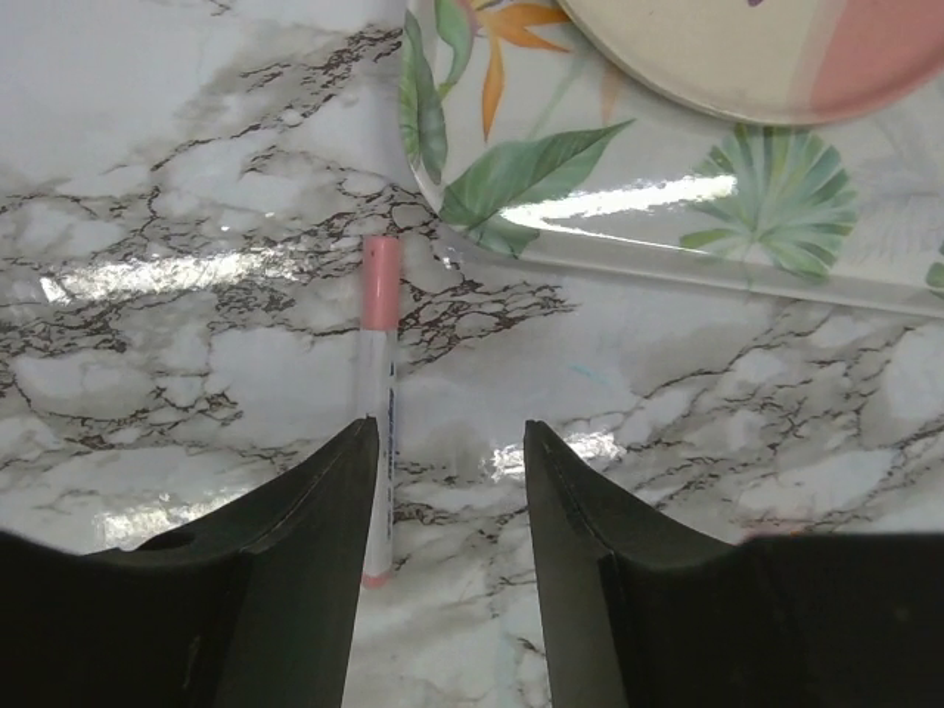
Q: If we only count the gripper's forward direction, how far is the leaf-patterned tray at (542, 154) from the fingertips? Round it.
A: Approx. 4 inches
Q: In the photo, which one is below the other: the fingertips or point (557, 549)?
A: Point (557, 549)
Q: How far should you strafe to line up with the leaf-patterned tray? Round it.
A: Right 1 inch
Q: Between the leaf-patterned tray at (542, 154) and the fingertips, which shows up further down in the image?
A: The fingertips
